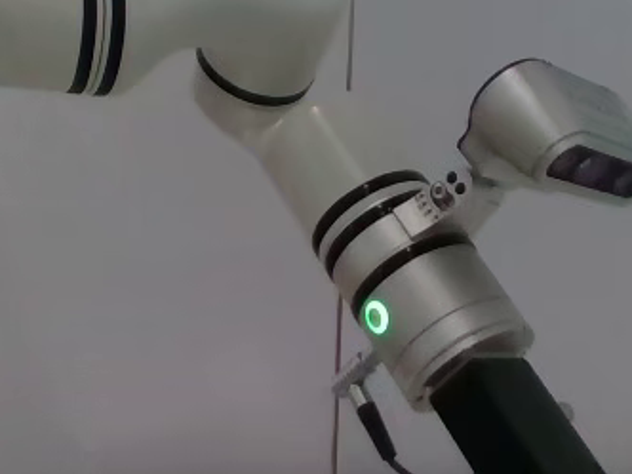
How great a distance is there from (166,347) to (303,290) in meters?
0.096

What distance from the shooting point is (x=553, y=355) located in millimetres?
770

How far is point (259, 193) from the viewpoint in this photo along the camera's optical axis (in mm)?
732

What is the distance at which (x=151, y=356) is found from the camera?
74.2cm

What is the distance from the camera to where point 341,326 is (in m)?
0.749

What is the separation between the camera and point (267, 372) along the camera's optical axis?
0.751 m

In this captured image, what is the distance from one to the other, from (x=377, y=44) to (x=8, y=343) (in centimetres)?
30.0

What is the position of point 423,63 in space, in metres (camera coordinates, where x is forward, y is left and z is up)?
(0.729, -0.068, 0.110)

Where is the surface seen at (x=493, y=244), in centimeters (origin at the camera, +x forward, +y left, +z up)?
(75.3, -11.6, -0.5)

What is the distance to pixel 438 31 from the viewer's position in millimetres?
726

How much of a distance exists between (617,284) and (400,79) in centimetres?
20.0

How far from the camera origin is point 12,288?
726mm

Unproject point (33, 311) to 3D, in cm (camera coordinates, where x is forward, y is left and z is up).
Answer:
(72.9, 17.9, -4.7)

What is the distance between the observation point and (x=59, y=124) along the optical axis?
713 mm

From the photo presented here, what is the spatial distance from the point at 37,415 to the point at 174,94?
0.735 ft

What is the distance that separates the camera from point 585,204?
0.756 meters

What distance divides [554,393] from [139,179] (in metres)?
0.308

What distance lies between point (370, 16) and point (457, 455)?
29.6 cm
